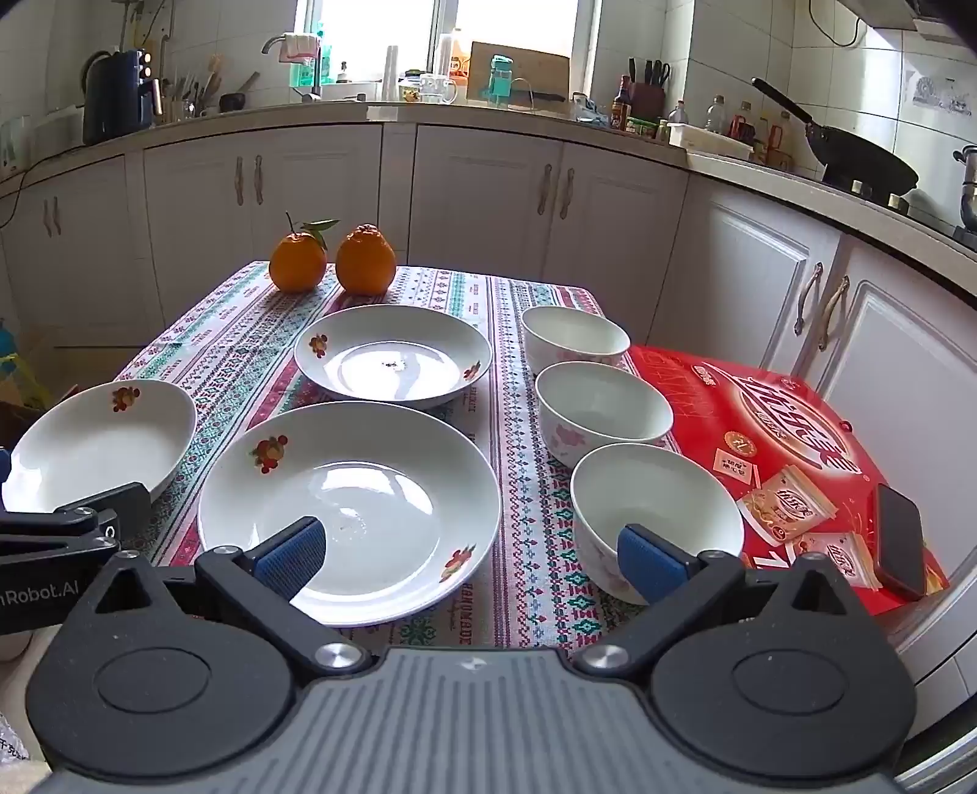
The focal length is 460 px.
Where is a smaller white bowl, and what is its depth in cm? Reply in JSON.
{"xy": [622, 484], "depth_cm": 28.2}
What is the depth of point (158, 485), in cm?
22.8
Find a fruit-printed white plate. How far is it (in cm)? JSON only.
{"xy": [412, 356], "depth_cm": 43.8}
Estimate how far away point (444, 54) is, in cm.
117.1
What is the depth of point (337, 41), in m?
1.167
